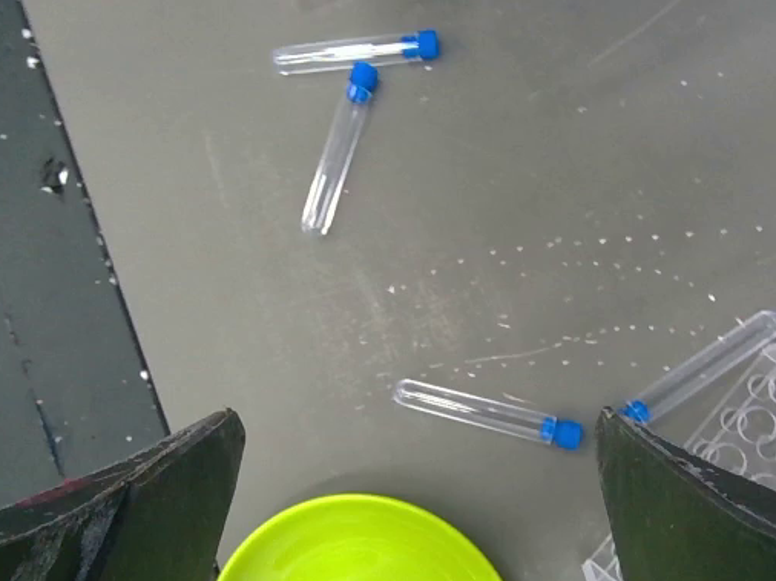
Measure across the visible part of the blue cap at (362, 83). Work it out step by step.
Actual size: about 1.9 cm
Edge pixels: (358, 101), (367, 63)
Size in pixels = sqrt((367 - 358)^2 + (101 - 63)^2) = 39 px
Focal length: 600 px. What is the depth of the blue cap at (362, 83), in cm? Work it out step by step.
Depth = focal length * actual size / size in pixels = 600 * 1.9 / 39 = 29.2 cm
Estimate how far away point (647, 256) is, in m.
0.278
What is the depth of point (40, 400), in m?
0.313
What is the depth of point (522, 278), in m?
0.285
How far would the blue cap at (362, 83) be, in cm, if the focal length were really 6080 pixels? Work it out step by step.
Depth = focal length * actual size / size in pixels = 6080 * 1.9 / 39 = 296.2 cm
